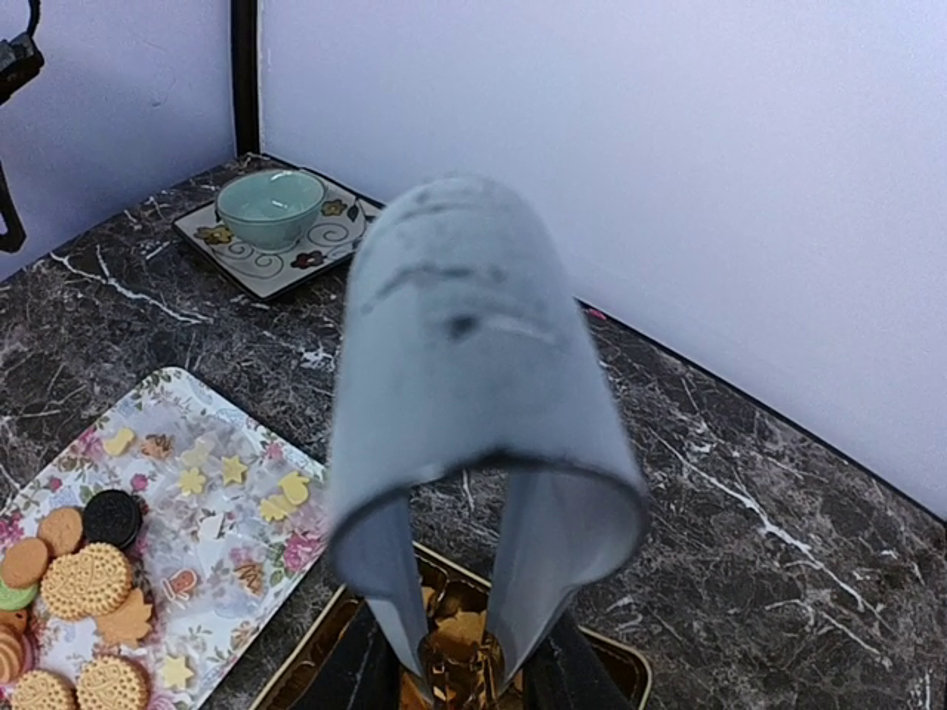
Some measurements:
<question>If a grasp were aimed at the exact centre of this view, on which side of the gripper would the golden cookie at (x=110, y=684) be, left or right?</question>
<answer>left</answer>
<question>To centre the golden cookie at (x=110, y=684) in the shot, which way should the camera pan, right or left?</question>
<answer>left</answer>
